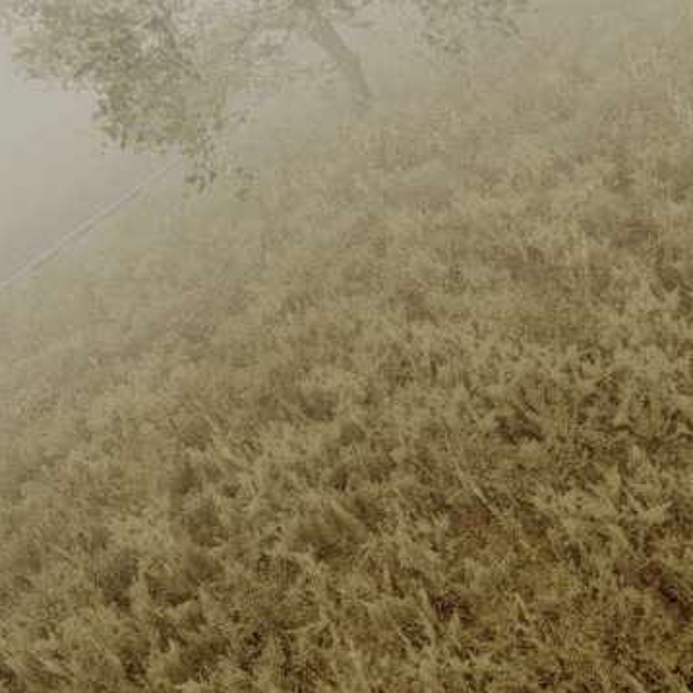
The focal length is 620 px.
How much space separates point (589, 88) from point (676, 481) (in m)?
5.92

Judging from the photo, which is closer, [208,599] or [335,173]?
[208,599]

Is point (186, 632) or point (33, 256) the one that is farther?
point (33, 256)

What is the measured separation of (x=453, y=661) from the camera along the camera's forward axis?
320cm

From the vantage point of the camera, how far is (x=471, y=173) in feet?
23.6

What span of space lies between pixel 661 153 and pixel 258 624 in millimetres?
5158

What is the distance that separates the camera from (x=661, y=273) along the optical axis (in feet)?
17.3

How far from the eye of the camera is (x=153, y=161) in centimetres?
1593

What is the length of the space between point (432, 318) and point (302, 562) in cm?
263

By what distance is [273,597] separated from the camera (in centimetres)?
399

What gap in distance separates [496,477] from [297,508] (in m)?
1.31

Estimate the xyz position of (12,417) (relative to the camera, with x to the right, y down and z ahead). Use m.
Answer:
(-3.80, 0.80, 6.71)

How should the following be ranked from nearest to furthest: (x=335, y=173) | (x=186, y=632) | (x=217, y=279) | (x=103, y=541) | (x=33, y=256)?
(x=186, y=632) < (x=103, y=541) < (x=217, y=279) < (x=335, y=173) < (x=33, y=256)

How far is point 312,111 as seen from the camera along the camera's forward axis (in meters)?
13.0

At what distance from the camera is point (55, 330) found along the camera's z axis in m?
8.60

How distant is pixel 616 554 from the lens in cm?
328

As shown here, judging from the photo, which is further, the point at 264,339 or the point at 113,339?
the point at 113,339

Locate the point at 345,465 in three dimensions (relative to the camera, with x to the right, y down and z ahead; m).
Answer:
(-0.05, 0.83, 4.75)

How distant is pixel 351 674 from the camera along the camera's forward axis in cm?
347

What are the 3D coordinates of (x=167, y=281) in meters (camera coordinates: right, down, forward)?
(-2.77, -1.00, 9.16)

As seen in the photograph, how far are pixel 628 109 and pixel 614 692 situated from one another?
5723 mm

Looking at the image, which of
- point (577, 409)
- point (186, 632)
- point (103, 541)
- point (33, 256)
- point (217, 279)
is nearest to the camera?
point (186, 632)

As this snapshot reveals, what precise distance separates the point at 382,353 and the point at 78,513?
111 inches
